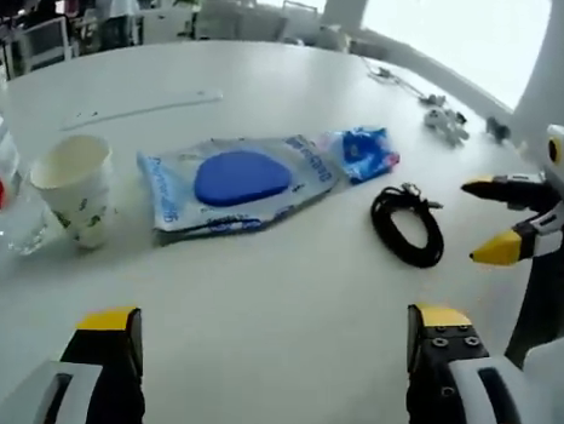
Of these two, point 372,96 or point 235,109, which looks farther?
point 372,96

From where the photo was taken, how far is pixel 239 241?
0.227 m

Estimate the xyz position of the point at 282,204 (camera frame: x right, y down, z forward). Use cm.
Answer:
(0.1, -0.8, 26.3)

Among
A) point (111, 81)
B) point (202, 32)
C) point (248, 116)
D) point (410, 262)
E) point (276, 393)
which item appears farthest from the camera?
point (202, 32)

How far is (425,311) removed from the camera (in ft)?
0.315

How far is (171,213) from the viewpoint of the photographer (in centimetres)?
21.5

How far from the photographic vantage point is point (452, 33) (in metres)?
1.392

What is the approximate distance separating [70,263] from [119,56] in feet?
2.419

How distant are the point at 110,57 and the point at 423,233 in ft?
2.996

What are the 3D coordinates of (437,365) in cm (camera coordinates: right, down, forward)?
(5.2, 5.1, 6.3)

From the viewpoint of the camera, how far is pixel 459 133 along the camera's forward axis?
1.939ft

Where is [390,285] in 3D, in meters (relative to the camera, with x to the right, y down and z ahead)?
(0.106, 0.071, 0.228)

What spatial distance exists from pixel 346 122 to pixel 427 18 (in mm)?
2164

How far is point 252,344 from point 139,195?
0.597 ft

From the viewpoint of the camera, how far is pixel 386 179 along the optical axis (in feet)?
1.157

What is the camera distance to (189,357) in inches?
5.88

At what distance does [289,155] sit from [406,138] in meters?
0.319

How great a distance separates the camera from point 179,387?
13.3 cm

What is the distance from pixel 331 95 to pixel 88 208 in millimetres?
557

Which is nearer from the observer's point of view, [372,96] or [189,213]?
[189,213]

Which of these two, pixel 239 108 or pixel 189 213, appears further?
pixel 239 108

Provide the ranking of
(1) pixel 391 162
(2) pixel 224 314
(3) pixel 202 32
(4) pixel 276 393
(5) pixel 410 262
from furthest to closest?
(3) pixel 202 32 → (1) pixel 391 162 → (5) pixel 410 262 → (2) pixel 224 314 → (4) pixel 276 393

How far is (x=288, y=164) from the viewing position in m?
0.307
